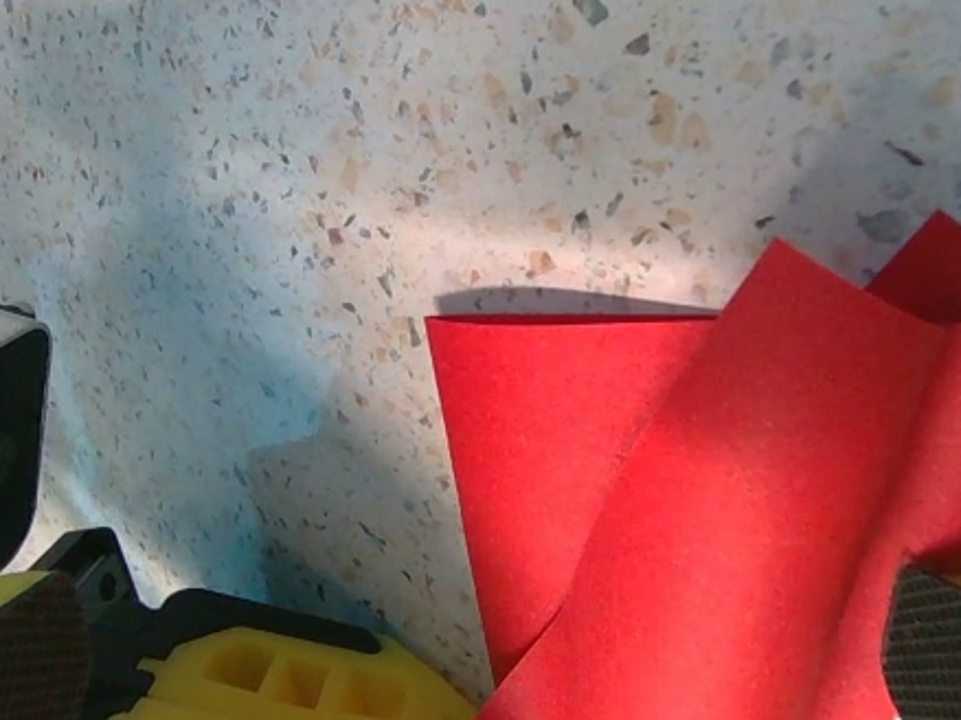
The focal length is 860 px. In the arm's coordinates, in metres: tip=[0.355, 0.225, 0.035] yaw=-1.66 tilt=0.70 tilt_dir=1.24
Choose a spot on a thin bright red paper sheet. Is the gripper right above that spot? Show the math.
Thin bright red paper sheet: pixel (698, 495)
Where the gripper would land: (595, 532)
Gap right in the image ≈ 0.014 m
Gap up in the image ≈ 0.011 m
Image right, in the arm's axes = (cos(yaw), sin(yaw)) = (cos(-1.66), sin(-1.66)) = (-0.089, -0.996)
Image up, in the arm's axes = (-sin(yaw), cos(yaw)) = (0.996, -0.089)
Move = gap right × image right + gap up × image up = 0.014 × (-0.089, -0.996) + 0.011 × (0.996, -0.089) = (0.010, -0.015) m
Target = tip + move = (0.355, 0.225) + (0.010, -0.015) = (0.365, 0.210) m
Length of the move = √(0.010² + (-0.015)²) = 0.018 m
Lined up (within 0.02 m)? 0.018 < 0.02, so yes
